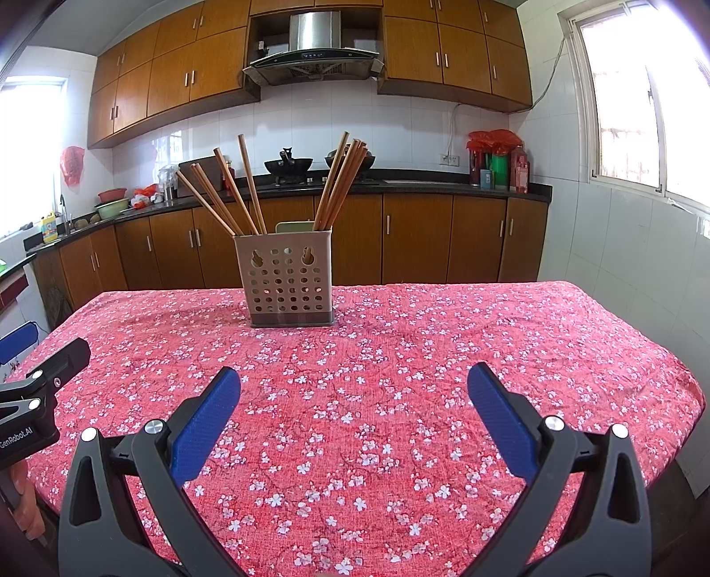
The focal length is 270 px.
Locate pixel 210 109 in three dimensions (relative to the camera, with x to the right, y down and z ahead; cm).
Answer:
(-114.5, -141.3, 160.5)

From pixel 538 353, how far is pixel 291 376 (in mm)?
335

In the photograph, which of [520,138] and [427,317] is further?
[520,138]

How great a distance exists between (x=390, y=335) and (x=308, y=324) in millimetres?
124

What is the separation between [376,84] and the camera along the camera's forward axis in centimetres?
167.3

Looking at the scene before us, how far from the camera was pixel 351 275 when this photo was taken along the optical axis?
1659 mm

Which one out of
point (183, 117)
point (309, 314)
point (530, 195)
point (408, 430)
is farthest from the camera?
point (183, 117)

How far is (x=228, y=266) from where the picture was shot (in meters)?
1.591

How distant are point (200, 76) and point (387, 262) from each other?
1.858 metres

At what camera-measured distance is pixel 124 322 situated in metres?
0.383

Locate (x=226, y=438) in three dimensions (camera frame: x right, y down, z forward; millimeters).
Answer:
(-122, 143, 213)

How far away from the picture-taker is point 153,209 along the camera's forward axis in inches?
56.32

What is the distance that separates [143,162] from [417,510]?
2.886 m

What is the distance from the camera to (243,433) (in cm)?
22.2

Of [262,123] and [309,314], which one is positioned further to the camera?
[262,123]

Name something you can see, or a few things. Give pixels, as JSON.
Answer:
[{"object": "window", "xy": [639, 106]}]

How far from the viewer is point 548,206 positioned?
150.5 centimetres

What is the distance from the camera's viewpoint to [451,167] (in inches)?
76.61
